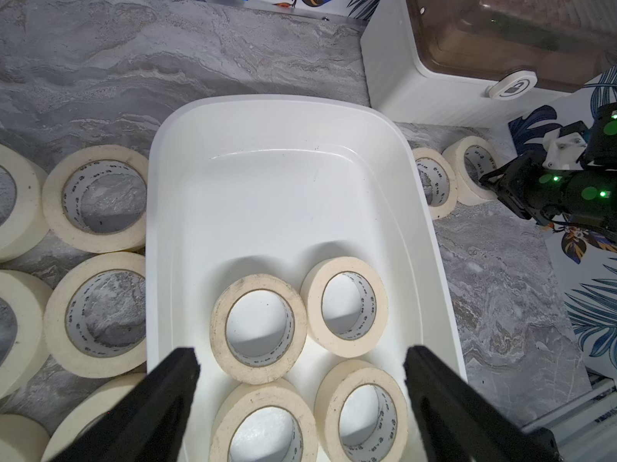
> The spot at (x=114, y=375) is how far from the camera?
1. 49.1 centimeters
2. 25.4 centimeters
2
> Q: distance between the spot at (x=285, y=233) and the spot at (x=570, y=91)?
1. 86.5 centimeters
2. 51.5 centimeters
2
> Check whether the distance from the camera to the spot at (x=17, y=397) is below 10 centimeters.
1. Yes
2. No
2
